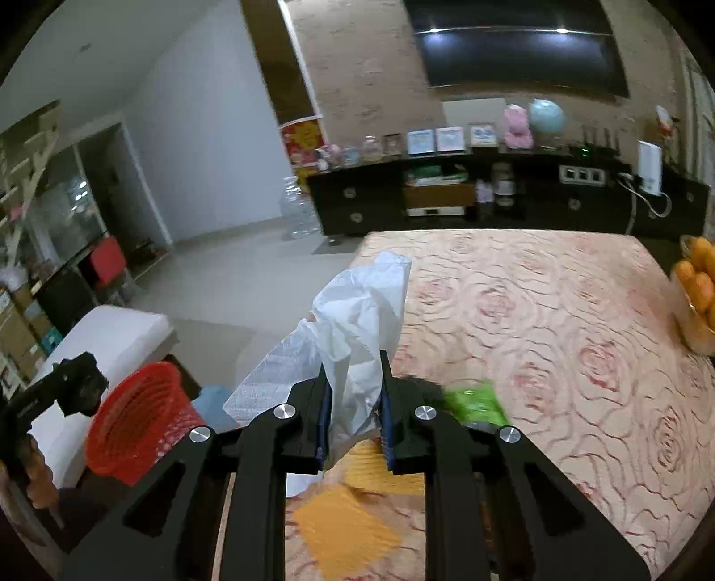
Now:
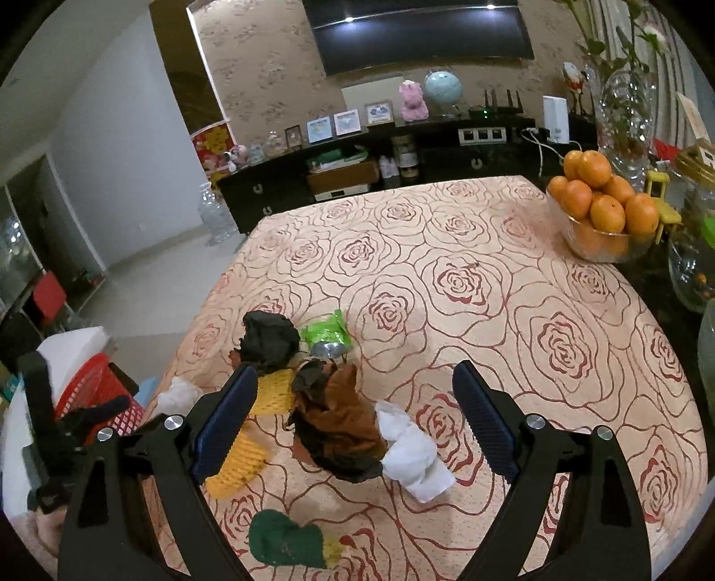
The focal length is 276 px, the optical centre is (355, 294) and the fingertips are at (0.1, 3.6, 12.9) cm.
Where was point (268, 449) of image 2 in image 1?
[398, 530]
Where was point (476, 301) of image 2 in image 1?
[611, 386]
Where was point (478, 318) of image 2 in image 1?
[612, 406]
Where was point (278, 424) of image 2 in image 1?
[412, 506]
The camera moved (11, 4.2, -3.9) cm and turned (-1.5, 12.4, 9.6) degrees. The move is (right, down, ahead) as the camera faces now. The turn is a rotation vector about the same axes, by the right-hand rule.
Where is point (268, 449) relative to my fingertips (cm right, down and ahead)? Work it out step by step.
In image 1: (398, 530)
Lens distortion: too large to triangulate
Depth by eye ≈ 21.3 cm
Right of the camera ≈ -7.9 cm
Down from the camera ≈ 14.0 cm
Offset = (right, down, depth) − fingertips = (-7.9, 14.0, 21.3) − (0.1, 3.6, 12.9) = (-8.0, 10.4, 8.4) cm
Is that point where the fingertips would close? no
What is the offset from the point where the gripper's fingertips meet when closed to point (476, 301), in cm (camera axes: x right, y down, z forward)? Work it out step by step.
In image 1: (611, 386)
Lens distortion: too large to triangulate
Depth by eye ≈ 28.6 cm
Right of the camera ≈ 13.4 cm
Down from the camera ≈ 0.7 cm
Offset = (right, down, depth) − fingertips = (13.4, 0.7, 28.6) − (0.1, 3.6, 12.9) = (13.3, -2.9, 15.7) cm
Is that point where the fingertips would close? no
